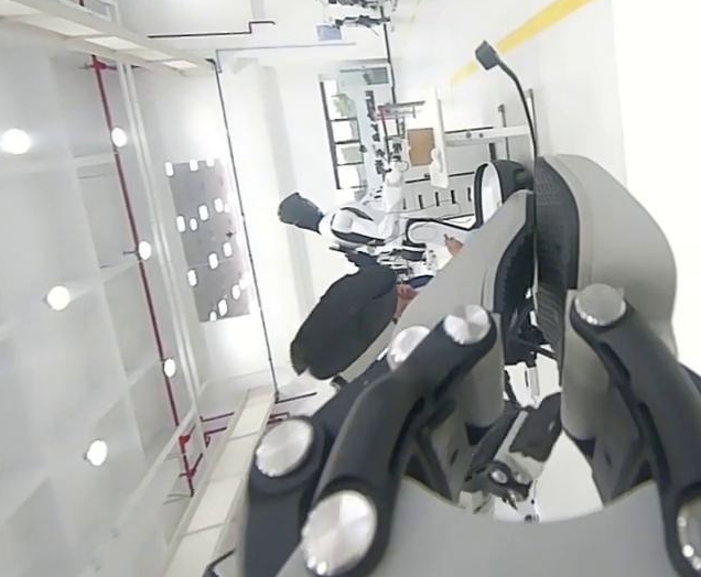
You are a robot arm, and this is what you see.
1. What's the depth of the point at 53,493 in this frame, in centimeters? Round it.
561 centimeters.
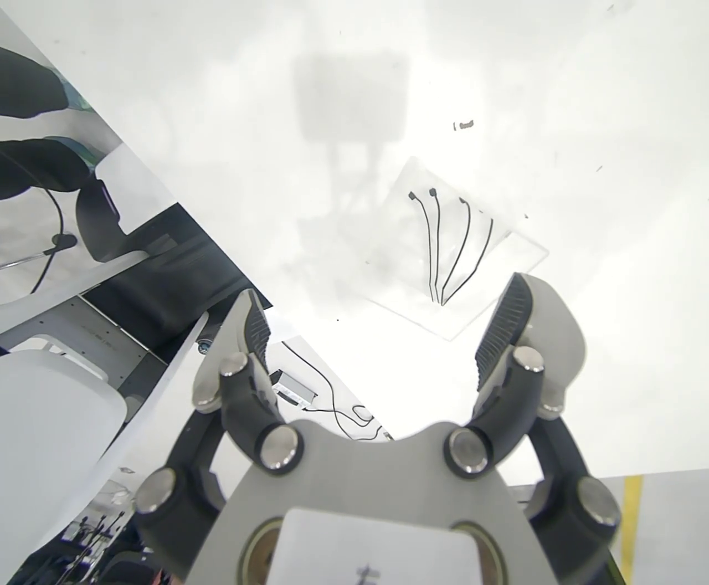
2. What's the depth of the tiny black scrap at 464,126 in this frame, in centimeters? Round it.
15 centimeters.
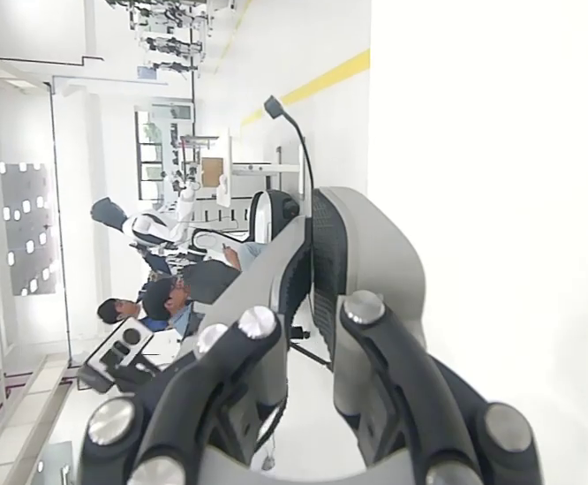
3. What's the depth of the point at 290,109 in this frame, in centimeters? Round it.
314 centimeters.
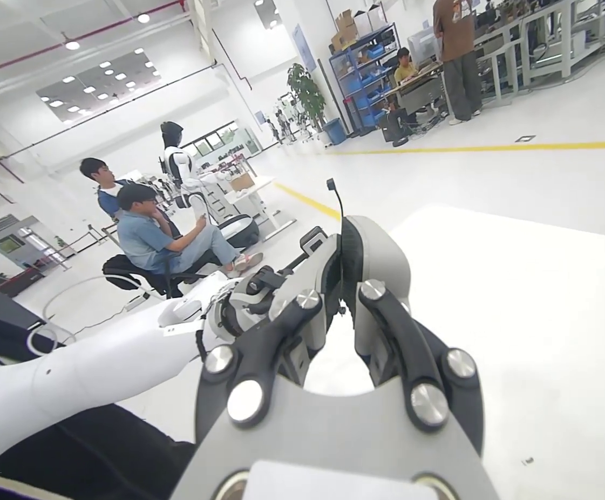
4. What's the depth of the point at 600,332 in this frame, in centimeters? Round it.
27 centimeters.
